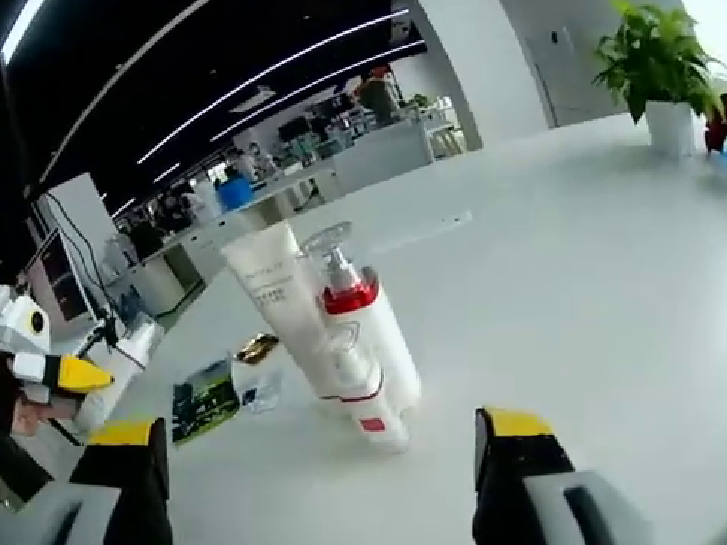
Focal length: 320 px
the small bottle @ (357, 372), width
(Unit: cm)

2.9 cm

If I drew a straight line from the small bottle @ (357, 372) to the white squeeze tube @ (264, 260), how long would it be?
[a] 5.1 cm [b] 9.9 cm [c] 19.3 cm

b

